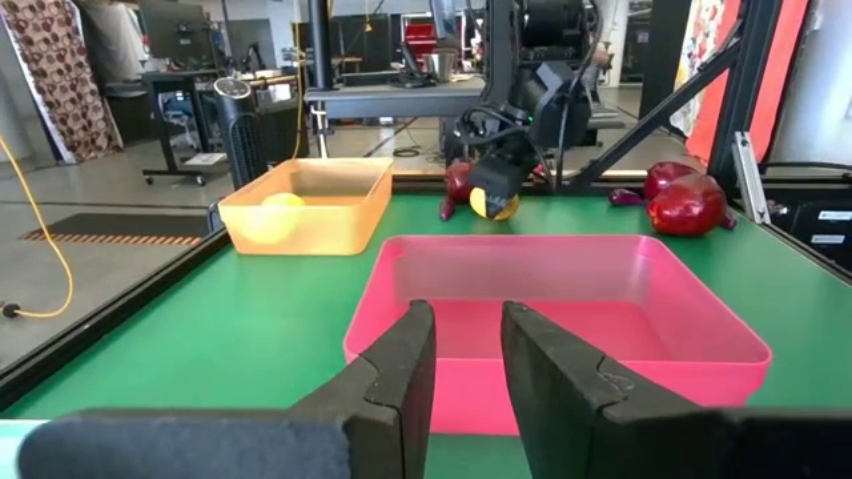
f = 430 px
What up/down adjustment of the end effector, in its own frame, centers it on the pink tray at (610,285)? down: 12.6 cm
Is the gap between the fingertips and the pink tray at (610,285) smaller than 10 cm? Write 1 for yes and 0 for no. 0
